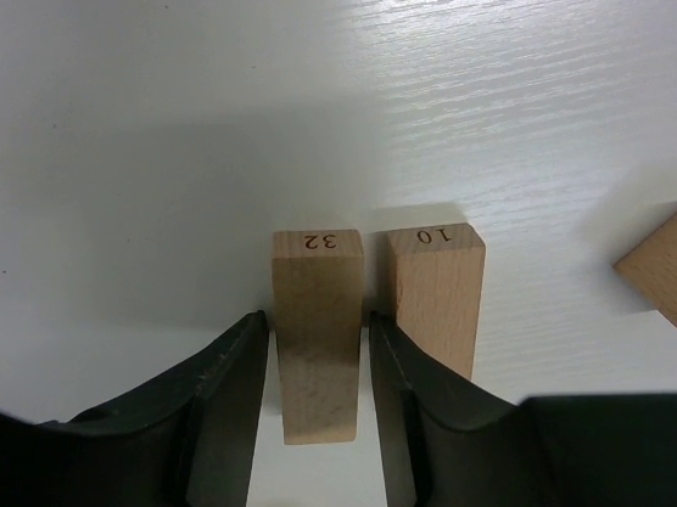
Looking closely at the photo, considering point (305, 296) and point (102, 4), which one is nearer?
point (102, 4)

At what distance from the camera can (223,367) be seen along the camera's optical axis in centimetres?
9.6

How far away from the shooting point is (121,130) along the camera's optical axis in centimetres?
11.8

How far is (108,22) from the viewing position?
106mm

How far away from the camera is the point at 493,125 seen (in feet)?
0.408

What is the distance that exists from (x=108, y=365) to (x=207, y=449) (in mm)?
92

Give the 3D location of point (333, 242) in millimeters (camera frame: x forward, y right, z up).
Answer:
(129, -1, 3)

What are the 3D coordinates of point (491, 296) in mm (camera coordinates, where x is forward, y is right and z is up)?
(152, 49, -14)

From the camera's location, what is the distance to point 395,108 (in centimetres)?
12.0

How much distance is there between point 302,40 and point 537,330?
118mm

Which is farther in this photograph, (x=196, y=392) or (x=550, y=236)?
(x=550, y=236)

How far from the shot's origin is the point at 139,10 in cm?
10.5

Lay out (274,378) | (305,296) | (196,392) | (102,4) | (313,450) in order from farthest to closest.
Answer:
(313,450) > (274,378) > (305,296) > (102,4) > (196,392)

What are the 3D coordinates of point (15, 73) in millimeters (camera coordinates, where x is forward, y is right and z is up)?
(109, -75, 42)

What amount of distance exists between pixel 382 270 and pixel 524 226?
0.043 m

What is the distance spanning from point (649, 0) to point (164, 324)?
155 mm

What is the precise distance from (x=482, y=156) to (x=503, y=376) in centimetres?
8.5

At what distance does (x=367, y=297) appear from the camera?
0.149 meters

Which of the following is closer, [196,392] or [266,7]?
[196,392]

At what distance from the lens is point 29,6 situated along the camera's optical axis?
0.103 m

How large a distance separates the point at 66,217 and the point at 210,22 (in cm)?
6.5

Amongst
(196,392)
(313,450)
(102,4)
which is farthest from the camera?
(313,450)

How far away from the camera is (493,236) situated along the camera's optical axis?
5.55 inches
